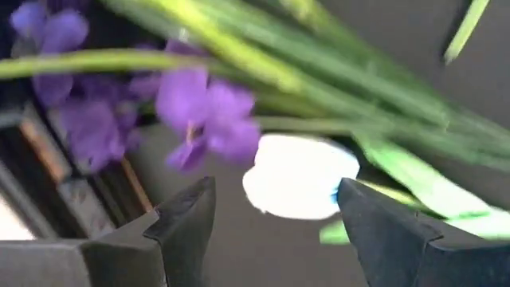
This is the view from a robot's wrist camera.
Q1. Is the white tulip bud at pixel column 296, row 177 inside 1.3 inches of the manipulator's finger tips?
A1. Yes

